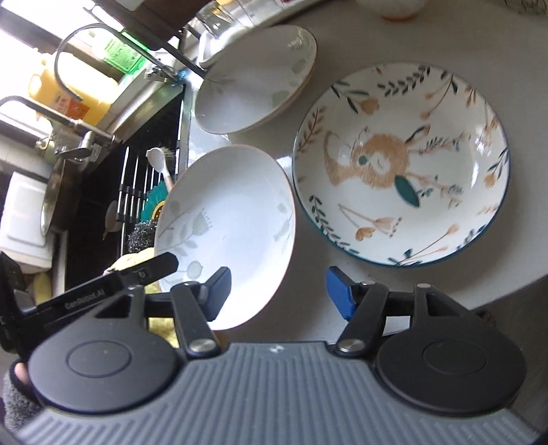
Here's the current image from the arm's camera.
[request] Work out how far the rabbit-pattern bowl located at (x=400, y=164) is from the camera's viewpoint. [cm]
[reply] 19.6 cm.
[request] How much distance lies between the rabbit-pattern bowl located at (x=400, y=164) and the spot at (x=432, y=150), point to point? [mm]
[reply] 32 mm.
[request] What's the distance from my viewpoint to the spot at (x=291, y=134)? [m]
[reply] 0.271 m.
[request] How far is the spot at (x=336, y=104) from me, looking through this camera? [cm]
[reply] 21.8 cm.
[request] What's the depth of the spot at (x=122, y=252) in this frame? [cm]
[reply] 45.9 cm.
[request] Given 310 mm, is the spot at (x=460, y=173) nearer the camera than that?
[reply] Yes.
